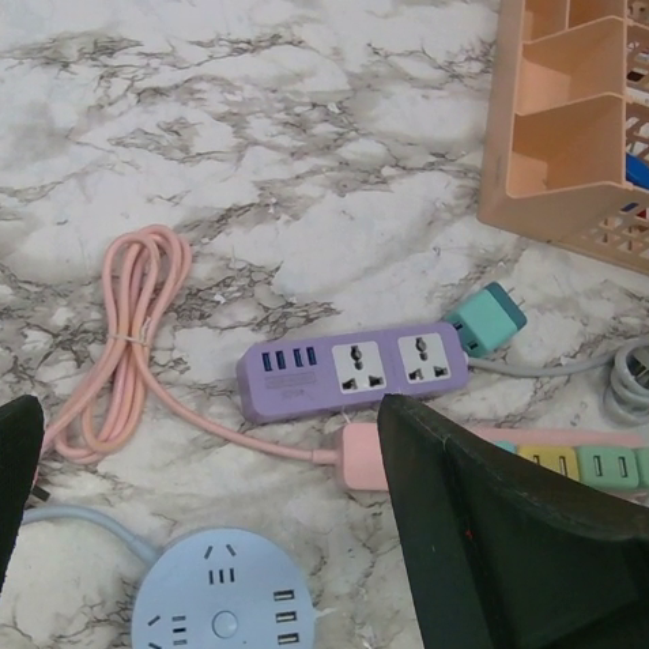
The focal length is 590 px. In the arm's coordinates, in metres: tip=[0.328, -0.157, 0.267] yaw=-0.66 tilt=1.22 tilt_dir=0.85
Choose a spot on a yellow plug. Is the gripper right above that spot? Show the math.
Yellow plug: at (557, 455)
Spot straight below the gripper: (158, 489)
Gap right in the picture ≈ 0.239 m
Gap up in the picture ≈ 0.017 m
Picture right, in the arm's axes = (cos(yaw), sin(yaw)) = (cos(-0.66), sin(-0.66)) = (0.790, -0.613)
Picture up, in the arm's axes = (-sin(yaw), cos(yaw)) = (0.613, 0.790)
Move = gap right · picture right + gap up · picture up = 0.239 · (0.790, -0.613) + 0.017 · (0.613, 0.790) = (0.199, -0.133) m
Target = tip + move = (0.328, -0.157) + (0.199, -0.133) = (0.527, -0.290) m
Distance to move = √(0.199² + (-0.133)²) = 0.239 m
Lined up (within 0.02 m)? 0.239 ≥ 0.02, so no
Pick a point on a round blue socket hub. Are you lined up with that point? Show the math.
Round blue socket hub: at (223, 595)
Spot straight below the gripper: (158, 489)
Gap right in the picture ≈ 0.039 m
Gap up in the picture ≈ -0.062 m
Picture right, in the arm's axes = (cos(yaw), sin(yaw)) = (cos(-0.66), sin(-0.66)) = (0.790, -0.613)
Picture up, in the arm's axes = (-sin(yaw), cos(yaw)) = (0.613, 0.790)
Move = gap right · picture right + gap up · picture up = 0.039 · (0.790, -0.613) + (-0.062) · (0.613, 0.790) = (-0.007, -0.073) m
Target = tip + move = (0.328, -0.157) + (-0.007, -0.073) = (0.321, -0.230) m
Distance to move = √((-0.007)² + (-0.073)²) = 0.073 m
Lined up (within 0.02 m)? 0.073 ≥ 0.02, so no
